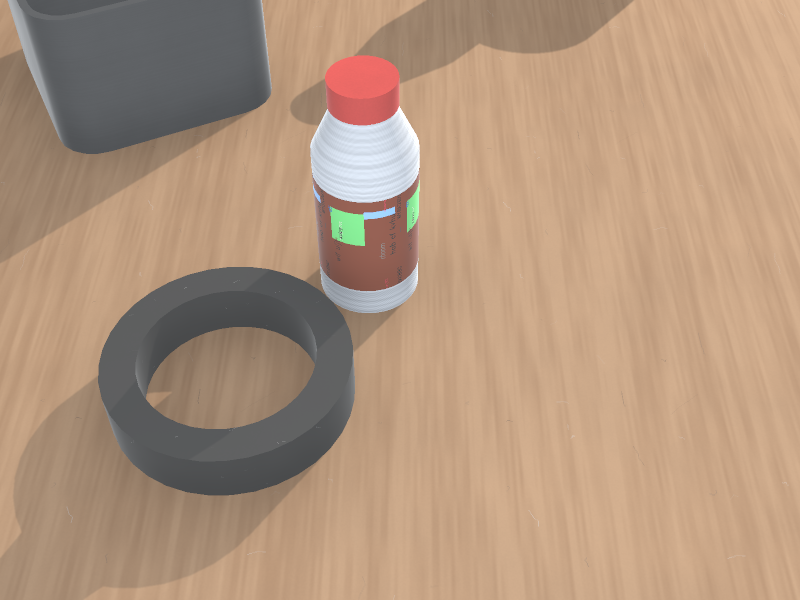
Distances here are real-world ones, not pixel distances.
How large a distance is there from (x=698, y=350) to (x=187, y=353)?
23.1cm

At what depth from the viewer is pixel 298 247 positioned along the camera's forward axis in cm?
52.1

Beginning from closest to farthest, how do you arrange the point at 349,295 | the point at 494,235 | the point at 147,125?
1. the point at 349,295
2. the point at 494,235
3. the point at 147,125

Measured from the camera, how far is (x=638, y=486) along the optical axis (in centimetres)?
42.5

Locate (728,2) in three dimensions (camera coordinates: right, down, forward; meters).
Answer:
(0.212, -0.192, 0.675)

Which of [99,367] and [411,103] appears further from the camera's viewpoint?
[411,103]

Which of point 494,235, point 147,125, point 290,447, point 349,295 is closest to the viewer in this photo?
point 290,447

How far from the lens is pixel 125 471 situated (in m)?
0.43

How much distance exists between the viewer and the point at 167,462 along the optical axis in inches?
16.19

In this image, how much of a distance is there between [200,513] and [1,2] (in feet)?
1.38

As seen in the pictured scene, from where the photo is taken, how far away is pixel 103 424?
1.467 feet

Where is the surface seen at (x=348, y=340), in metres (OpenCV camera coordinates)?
(-0.022, 0.017, 0.447)

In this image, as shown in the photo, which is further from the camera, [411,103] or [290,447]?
[411,103]

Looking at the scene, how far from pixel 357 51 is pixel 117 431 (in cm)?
30.9

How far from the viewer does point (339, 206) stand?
445 mm

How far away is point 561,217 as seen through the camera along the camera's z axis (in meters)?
0.54

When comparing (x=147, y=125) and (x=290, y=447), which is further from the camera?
(x=147, y=125)

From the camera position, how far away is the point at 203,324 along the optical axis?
1.568 feet

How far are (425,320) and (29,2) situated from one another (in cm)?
32.7

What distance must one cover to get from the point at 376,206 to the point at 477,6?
11.06 inches

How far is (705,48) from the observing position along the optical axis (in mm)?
639

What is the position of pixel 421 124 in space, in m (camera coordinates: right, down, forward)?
(0.012, -0.099, 0.589)

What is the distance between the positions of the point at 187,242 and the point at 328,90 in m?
0.14
